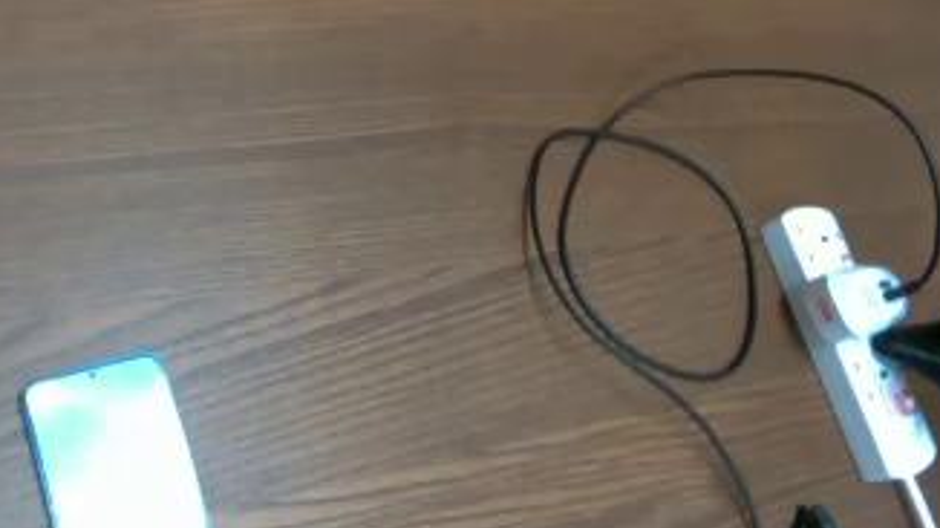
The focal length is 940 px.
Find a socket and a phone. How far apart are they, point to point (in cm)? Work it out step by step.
Socket: pixel (846, 310), depth ≈ 66.1 cm
Phone: pixel (122, 494), depth ≈ 48.3 cm
Gap across the image ≈ 47.8 cm
Depth gap = 66.1 − 48.3 = 17.8 cm
Distance = √(gap across the image² + depth gap²) = √(47.8² + 17.8²) = 51.0 cm
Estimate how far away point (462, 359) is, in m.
0.594
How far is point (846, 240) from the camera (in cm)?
76.6
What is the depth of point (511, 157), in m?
0.670
